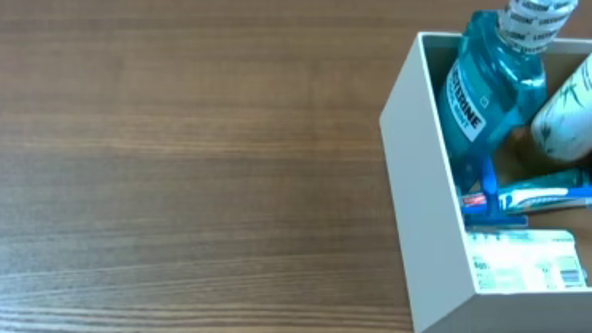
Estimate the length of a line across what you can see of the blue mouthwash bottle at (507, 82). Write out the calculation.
True size ~ 6.3 cm
Endpoints: (455, 61), (547, 98)
Apparent size = sqrt((547 - 455)**2 + (98 - 61)**2) = 99 px
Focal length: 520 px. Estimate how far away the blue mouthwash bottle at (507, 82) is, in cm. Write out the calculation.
Depth = focal length * true size / apparent size = 520 * 6.3 / 99 = 33.1 cm
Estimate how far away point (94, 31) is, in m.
0.454
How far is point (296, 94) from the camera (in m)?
0.443
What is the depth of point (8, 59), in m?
0.429
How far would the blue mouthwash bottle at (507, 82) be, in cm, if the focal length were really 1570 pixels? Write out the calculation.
Depth = focal length * true size / apparent size = 1570 * 6.3 / 99 = 99.9 cm
